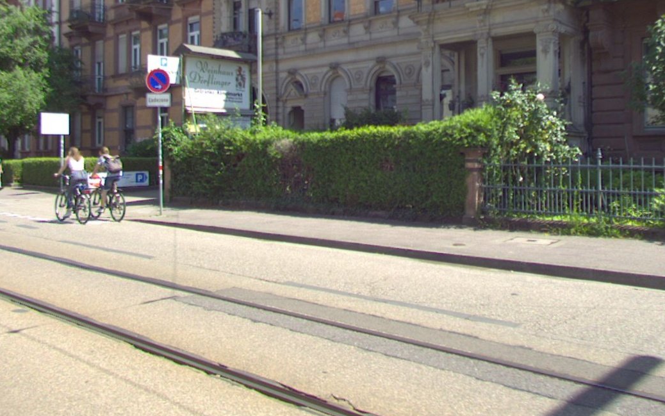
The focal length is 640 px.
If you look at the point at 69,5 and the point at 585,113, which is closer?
the point at 585,113

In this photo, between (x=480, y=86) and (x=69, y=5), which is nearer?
(x=480, y=86)

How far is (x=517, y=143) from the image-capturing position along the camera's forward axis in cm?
1175

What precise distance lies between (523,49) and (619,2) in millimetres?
3568

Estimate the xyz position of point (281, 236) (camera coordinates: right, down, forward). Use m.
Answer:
(-0.95, 0.50, 12.15)

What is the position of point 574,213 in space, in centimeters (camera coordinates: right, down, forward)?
(425, 8, 1111)

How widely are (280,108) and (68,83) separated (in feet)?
45.5

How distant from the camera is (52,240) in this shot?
37.4 ft

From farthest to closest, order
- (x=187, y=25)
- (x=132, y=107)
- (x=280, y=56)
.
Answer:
(x=132, y=107), (x=187, y=25), (x=280, y=56)

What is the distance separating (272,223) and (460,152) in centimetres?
402

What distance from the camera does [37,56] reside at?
104 ft

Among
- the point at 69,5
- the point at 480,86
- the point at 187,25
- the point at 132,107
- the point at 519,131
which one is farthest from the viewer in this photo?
the point at 69,5

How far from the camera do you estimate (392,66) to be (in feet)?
68.6

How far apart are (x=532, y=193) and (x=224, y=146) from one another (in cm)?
866

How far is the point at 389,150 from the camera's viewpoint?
13493mm

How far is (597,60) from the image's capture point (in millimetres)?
16120

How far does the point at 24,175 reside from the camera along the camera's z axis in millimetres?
28246

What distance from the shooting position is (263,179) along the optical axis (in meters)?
16.5

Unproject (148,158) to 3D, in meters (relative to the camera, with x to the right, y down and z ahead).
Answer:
(-7.25, -1.93, 25.55)

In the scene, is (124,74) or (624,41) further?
(124,74)

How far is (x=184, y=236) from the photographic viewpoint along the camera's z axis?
39.1 ft

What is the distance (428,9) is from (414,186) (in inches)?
248

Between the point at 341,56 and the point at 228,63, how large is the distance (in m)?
4.26
